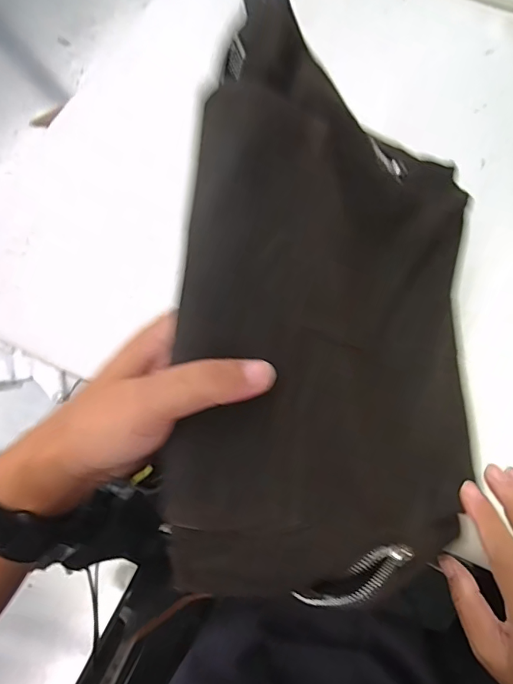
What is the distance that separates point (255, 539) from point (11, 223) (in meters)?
0.385

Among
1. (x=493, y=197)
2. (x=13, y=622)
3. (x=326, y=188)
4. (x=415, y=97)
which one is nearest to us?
(x=326, y=188)

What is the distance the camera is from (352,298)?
0.276m

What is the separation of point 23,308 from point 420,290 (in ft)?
1.154

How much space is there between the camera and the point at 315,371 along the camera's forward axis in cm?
25.6

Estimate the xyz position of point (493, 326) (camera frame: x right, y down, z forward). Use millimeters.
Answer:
(222, -11, 421)

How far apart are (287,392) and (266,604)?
293 millimetres

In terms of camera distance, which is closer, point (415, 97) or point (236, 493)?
point (236, 493)

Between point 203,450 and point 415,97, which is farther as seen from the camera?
point 415,97

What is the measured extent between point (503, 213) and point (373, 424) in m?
0.307

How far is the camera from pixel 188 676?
0.416m

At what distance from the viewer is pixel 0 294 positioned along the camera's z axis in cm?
45.1

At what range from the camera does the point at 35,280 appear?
466mm

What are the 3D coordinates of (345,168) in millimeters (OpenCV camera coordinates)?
(51, -92, 274)

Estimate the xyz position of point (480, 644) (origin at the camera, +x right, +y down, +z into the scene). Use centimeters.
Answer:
(14.8, 20.0, 26.2)

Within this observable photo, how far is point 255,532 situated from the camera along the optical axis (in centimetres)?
24.0

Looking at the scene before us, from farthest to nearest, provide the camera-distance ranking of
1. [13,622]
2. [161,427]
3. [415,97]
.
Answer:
[13,622]
[415,97]
[161,427]

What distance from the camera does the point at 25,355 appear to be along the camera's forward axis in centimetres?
44.6

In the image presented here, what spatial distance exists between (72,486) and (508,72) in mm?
603

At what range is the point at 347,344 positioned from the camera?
0.272m

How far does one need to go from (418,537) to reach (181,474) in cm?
15.7

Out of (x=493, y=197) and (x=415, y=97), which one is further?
(x=415, y=97)

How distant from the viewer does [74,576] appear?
66.2 centimetres
